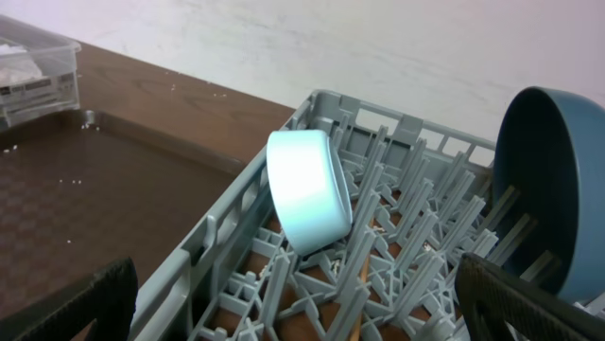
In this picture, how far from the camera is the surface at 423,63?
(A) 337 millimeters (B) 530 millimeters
B
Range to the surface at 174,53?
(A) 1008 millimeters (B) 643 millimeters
B
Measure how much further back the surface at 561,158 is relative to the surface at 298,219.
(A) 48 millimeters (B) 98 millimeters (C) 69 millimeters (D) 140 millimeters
C
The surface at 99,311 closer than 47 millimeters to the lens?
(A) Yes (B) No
B
